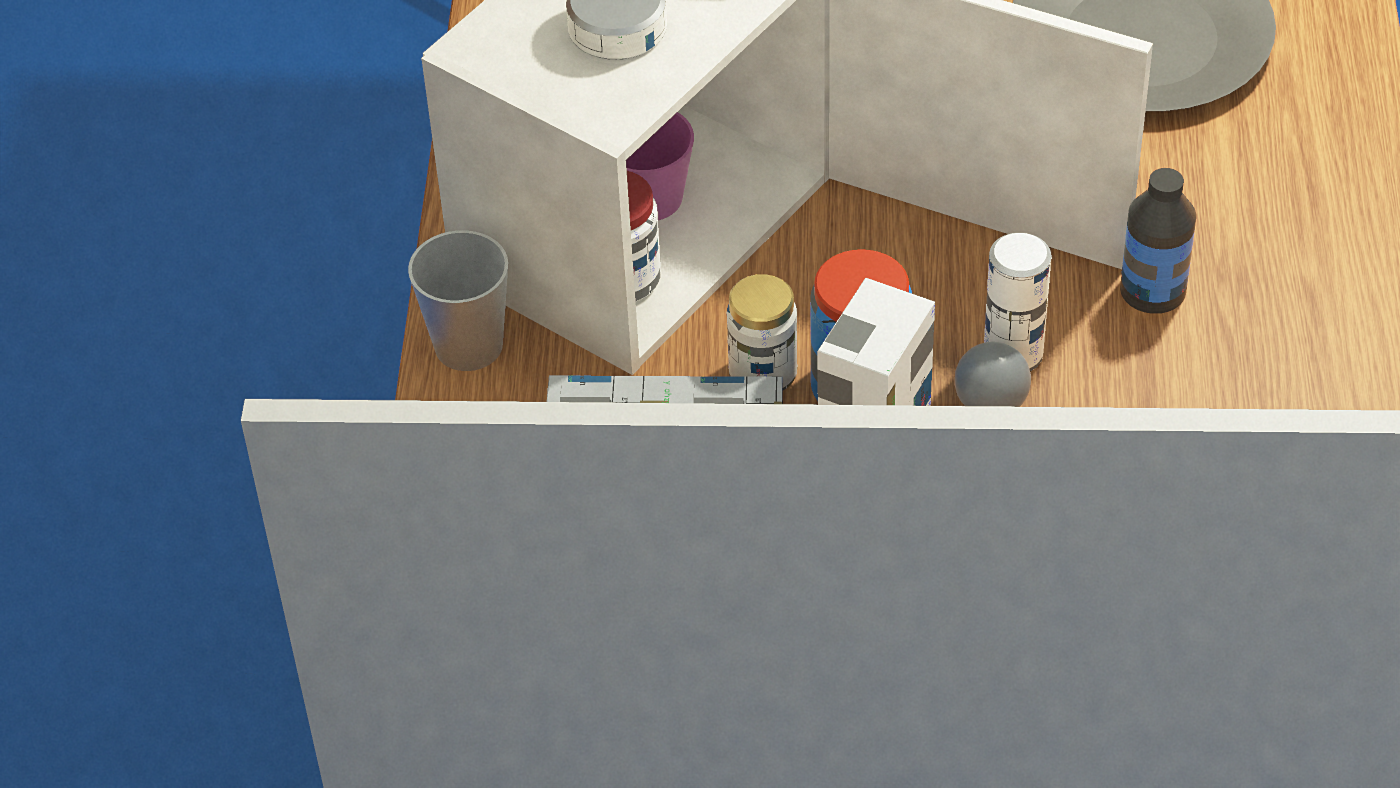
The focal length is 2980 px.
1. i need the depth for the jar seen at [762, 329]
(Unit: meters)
About 2.57 m
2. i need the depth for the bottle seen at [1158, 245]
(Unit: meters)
About 2.62 m
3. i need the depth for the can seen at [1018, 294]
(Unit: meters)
About 2.56 m
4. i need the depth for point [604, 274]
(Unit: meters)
About 2.58 m
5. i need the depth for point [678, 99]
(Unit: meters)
About 2.50 m
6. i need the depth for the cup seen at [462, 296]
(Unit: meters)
About 2.68 m
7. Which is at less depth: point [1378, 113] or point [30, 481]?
Point [1378, 113]
